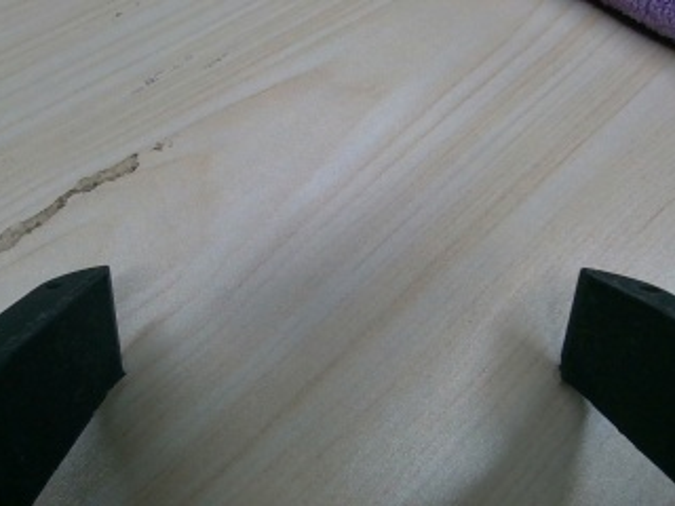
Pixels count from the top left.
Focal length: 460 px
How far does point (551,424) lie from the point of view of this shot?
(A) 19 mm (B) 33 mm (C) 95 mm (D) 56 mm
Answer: C
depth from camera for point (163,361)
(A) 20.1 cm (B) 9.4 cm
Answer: B
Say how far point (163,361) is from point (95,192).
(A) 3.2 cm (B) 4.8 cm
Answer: B
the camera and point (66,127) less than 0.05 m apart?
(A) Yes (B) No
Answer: B
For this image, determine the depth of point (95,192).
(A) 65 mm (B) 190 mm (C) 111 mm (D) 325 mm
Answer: C
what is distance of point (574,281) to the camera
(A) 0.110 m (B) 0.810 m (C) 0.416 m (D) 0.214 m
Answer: A
